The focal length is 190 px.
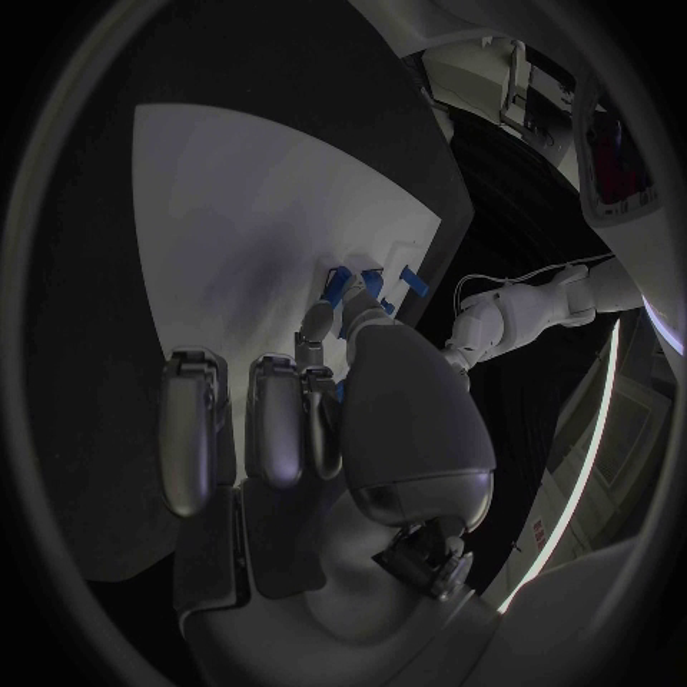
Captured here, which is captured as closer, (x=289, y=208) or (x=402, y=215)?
(x=289, y=208)

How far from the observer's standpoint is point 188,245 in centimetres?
6.9

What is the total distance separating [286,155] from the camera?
80 mm

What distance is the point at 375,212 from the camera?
0.157 metres

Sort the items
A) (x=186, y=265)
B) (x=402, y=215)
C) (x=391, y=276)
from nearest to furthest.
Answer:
(x=186, y=265) → (x=402, y=215) → (x=391, y=276)

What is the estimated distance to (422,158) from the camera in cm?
16.0

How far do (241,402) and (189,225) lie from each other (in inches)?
5.14

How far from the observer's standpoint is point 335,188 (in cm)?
11.4

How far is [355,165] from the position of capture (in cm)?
11.4

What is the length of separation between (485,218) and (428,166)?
1330mm

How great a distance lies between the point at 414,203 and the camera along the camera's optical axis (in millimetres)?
196

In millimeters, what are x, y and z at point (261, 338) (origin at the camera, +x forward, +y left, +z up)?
(140, 58, 2)

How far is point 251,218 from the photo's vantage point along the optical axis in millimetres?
87

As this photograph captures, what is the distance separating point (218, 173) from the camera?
2.46 inches

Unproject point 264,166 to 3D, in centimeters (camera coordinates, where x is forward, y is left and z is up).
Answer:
(7.6, 3.6, 6.9)

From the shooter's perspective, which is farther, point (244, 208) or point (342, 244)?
point (342, 244)

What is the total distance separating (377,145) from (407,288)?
24.5 centimetres

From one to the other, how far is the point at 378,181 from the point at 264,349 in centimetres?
14.7

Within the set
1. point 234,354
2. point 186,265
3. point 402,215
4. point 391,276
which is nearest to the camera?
point 186,265

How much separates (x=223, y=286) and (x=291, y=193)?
5.7 cm

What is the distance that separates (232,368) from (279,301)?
0.179 ft

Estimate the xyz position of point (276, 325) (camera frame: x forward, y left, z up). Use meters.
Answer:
(0.147, 0.047, 0.011)

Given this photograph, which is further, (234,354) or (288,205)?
(234,354)
